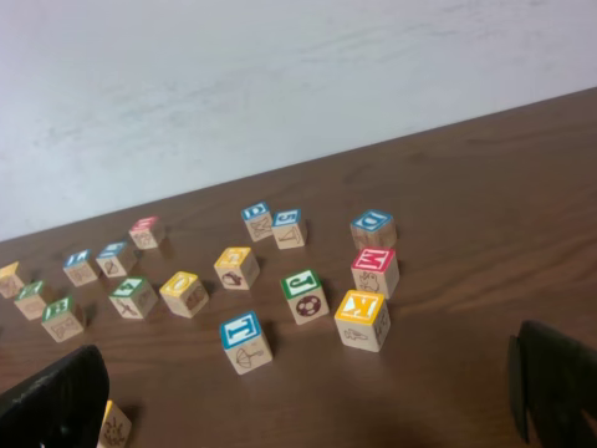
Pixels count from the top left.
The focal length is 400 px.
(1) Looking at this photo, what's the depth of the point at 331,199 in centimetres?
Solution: ~50.5 cm
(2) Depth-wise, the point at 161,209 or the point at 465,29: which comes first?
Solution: The point at 465,29
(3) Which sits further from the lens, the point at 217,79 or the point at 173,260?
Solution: The point at 217,79
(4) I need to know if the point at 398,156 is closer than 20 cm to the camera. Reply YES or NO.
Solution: NO
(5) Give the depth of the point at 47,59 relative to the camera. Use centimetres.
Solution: ~54.9 cm
